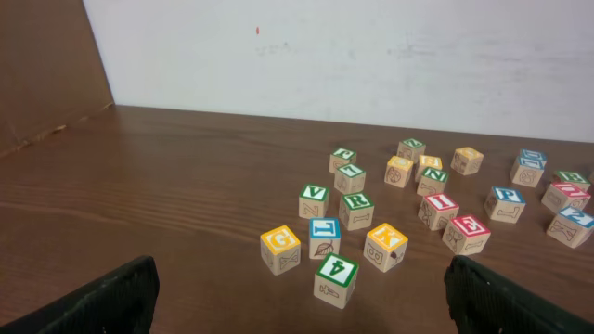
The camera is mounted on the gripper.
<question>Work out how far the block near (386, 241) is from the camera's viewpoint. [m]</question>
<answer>0.294 m.</answer>
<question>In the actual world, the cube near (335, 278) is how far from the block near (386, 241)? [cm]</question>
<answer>7.0 cm.</answer>
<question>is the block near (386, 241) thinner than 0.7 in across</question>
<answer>No.</answer>
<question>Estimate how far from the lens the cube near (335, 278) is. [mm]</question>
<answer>256 mm.</answer>
